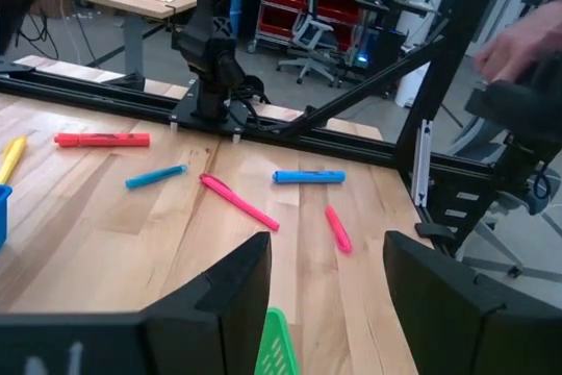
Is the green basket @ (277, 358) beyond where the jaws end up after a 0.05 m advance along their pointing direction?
yes
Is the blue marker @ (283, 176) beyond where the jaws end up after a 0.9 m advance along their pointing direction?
no
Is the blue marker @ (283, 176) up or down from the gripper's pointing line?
down
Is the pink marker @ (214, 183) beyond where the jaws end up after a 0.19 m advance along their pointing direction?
yes
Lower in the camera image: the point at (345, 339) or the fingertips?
the point at (345, 339)
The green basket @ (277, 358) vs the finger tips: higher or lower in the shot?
lower
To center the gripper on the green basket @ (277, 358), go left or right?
left
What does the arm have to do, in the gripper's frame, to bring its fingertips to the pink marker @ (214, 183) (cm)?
12.8 cm left; 9.5 cm down; 34.4 cm forward
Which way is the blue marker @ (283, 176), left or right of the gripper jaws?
left
